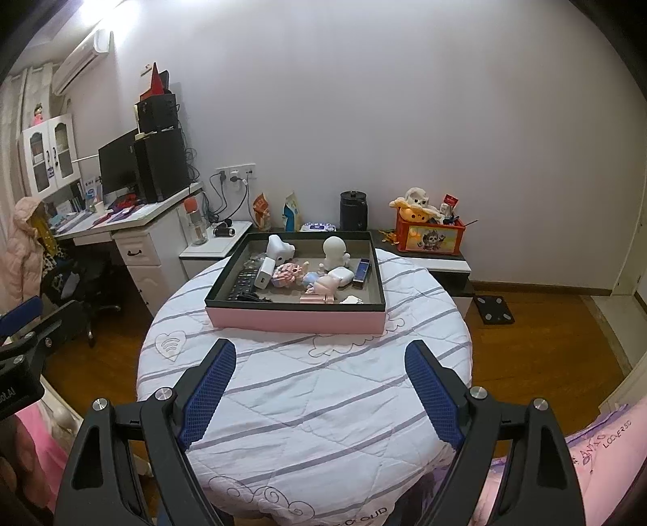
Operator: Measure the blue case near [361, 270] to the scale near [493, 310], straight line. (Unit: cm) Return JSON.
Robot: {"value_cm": 133.3}
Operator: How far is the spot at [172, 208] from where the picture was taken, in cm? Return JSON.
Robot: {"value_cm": 110.3}
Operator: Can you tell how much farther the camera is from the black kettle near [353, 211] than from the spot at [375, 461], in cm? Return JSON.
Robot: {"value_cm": 95.6}
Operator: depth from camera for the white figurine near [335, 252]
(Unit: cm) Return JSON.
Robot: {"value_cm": 47.2}
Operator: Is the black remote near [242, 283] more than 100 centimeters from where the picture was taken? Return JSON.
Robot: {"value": false}
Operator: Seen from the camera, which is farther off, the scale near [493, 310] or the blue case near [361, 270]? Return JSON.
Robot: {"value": "scale"}
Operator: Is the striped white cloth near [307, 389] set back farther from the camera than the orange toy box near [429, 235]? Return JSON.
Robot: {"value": false}
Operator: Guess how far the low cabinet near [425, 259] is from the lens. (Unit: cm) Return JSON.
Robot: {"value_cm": 109.3}
